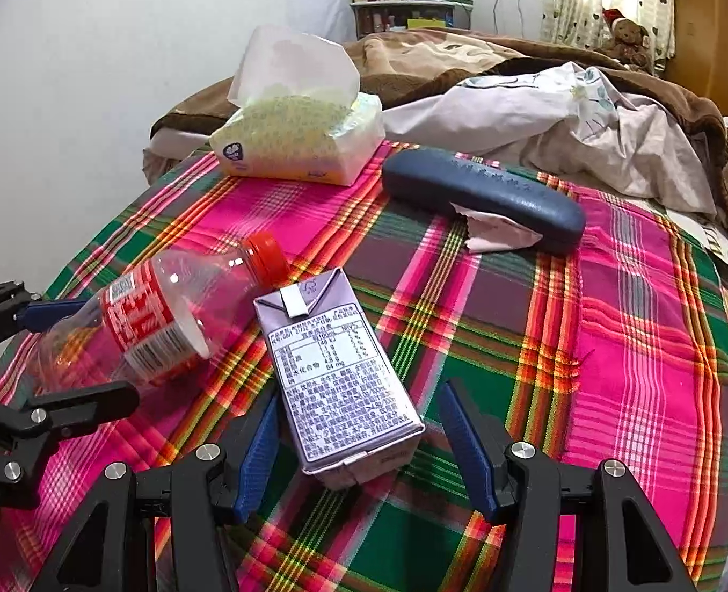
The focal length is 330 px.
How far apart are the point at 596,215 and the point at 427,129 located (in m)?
0.238

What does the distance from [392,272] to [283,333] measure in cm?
9.6

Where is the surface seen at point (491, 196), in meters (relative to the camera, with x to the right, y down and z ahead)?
(0.081, -0.063, 0.193)

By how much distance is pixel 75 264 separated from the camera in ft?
0.768

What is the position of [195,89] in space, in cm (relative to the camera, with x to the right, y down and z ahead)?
(-70.8, -88.1, 107.2)

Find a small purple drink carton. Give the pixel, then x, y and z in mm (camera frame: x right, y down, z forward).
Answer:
(338, 373), at (-8, 24, 99)

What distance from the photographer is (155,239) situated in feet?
0.781

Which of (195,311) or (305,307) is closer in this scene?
(305,307)

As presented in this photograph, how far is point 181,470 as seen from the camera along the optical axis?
0.206ft

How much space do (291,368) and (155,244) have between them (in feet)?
0.694

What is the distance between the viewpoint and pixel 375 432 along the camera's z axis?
86 mm

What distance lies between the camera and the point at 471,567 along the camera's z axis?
9.2 centimetres

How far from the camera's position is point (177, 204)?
0.883ft

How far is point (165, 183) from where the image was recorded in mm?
306

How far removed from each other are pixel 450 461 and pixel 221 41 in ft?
5.408

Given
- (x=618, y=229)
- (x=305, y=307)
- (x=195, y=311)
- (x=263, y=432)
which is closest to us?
(x=263, y=432)

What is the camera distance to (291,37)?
7.14 inches

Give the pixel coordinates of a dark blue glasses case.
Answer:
(481, 197)

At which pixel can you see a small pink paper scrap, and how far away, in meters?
(497,233), 0.193 meters

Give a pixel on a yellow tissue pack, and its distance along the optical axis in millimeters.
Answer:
[299, 148], 233 millimeters

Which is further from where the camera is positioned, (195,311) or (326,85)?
(326,85)
